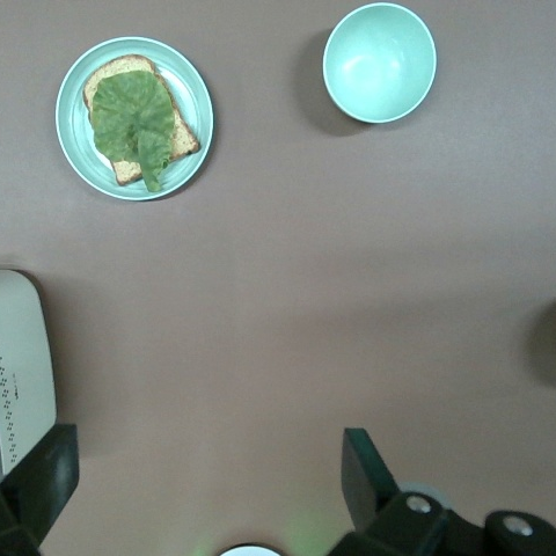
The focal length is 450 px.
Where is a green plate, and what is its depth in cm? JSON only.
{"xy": [184, 81], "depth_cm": 57.3}
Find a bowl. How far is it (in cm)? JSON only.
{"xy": [380, 49], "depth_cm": 56.9}
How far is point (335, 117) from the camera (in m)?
0.592
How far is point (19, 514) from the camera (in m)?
0.113
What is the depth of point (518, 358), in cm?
64.9
